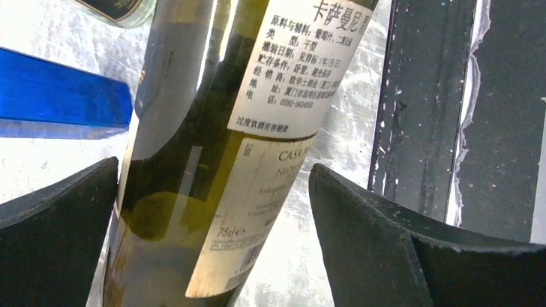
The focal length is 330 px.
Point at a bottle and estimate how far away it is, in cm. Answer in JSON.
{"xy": [262, 18], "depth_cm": 8.6}
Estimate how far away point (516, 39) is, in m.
0.260
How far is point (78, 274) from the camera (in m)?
0.109
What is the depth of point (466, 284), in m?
0.054
